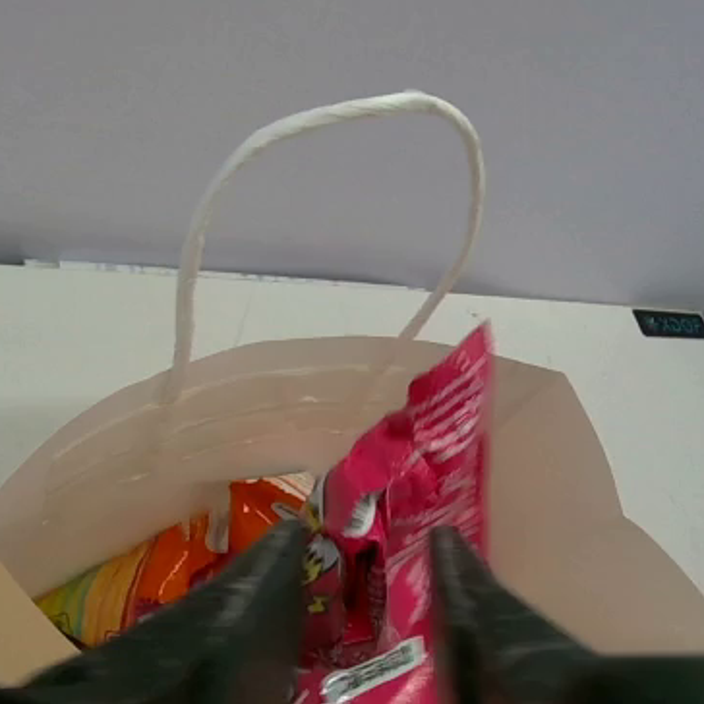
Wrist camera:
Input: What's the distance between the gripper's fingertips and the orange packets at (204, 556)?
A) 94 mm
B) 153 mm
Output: B
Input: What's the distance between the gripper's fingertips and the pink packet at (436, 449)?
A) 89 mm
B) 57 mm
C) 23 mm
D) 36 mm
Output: C
